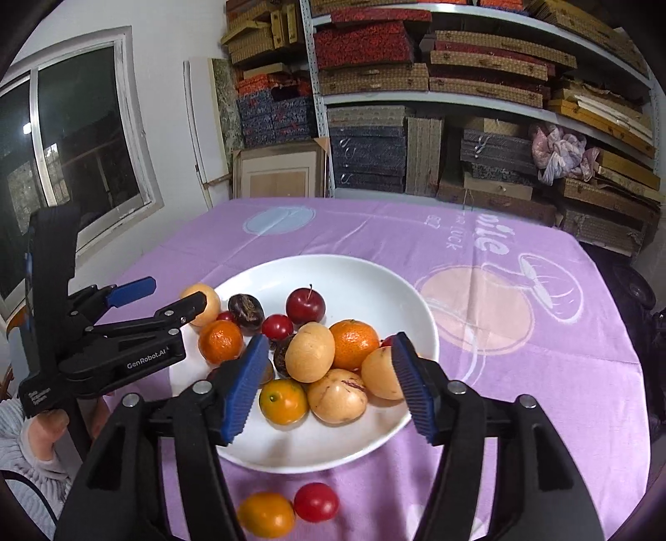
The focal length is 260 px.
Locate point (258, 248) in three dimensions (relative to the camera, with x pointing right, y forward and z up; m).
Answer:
(-0.127, 0.449, 0.047)

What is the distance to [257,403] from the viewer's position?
0.657 ft

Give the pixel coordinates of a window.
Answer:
(83, 137)

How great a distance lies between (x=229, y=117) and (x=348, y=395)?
5.679 ft

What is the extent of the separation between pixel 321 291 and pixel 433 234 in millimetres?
243

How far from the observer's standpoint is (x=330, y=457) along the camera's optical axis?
13.6 centimetres

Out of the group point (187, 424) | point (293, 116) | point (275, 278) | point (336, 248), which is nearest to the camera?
point (187, 424)

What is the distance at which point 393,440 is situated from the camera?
16.4cm

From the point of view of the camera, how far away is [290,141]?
1277 millimetres

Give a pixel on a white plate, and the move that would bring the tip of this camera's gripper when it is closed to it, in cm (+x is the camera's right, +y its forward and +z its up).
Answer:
(354, 274), offset (2.9, 17.9, 3.6)

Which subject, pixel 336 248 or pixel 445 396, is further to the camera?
pixel 336 248

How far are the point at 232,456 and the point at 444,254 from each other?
0.374m

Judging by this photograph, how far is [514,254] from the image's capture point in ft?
1.141

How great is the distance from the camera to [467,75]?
73.2 centimetres

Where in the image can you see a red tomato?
(316,501)

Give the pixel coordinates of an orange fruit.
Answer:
[266,514]

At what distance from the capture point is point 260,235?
0.491 metres

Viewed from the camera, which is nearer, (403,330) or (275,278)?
(403,330)

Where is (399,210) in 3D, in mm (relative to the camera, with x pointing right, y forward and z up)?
(148, 513, 133)

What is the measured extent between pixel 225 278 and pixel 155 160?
3.915ft

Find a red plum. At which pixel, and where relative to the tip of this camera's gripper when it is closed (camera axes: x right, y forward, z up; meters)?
(305, 307), offset (-0.024, 0.119, 0.004)

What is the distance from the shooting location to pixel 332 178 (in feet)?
4.355
